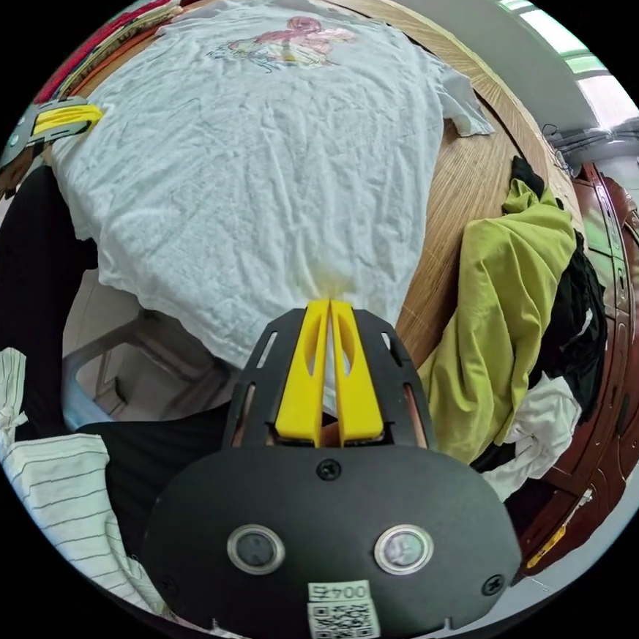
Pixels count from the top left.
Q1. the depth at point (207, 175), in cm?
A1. around 13.4 cm

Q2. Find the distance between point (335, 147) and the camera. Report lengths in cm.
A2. around 15.8 cm

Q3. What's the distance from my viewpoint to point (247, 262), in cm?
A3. around 15.2 cm

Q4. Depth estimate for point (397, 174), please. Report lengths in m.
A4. around 0.173 m

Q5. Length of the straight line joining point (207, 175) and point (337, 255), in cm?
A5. around 13.7 cm

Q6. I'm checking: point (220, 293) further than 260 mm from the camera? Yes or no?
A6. no

